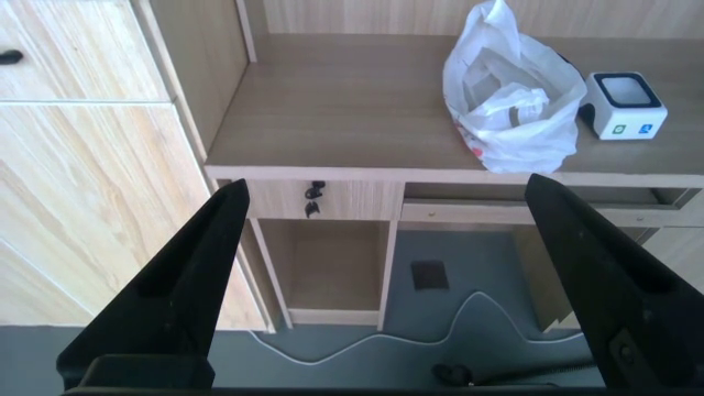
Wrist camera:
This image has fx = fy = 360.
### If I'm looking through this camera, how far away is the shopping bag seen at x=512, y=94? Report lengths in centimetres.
About 46.9 cm

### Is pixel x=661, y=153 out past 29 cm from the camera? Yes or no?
Yes

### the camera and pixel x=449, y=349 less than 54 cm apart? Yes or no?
No

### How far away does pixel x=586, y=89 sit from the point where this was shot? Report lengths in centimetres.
About 54.9 cm

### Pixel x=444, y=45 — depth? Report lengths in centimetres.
About 77.6 cm

